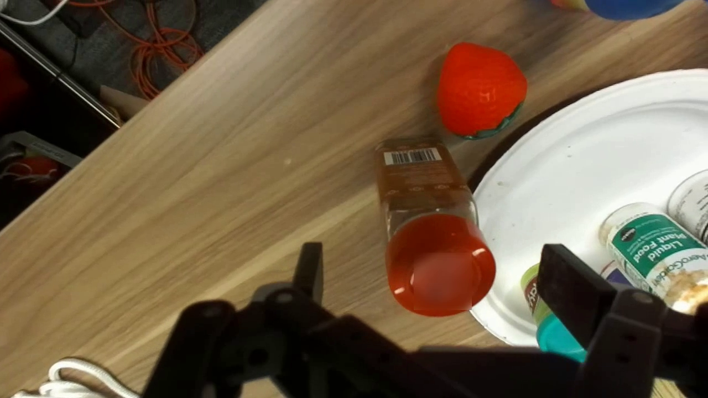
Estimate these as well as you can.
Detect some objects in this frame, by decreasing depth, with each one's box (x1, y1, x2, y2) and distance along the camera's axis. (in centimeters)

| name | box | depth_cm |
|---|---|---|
| orange cable | [69, 0, 204, 100] | 124.1 |
| teal-capped container | [521, 261, 630, 362] | 25.7 |
| white paper plate | [471, 69, 708, 345] | 24.6 |
| white can | [599, 203, 708, 314] | 23.2 |
| red plastic strawberry | [438, 43, 527, 139] | 19.3 |
| bottle with red cap | [376, 137, 496, 316] | 15.8 |

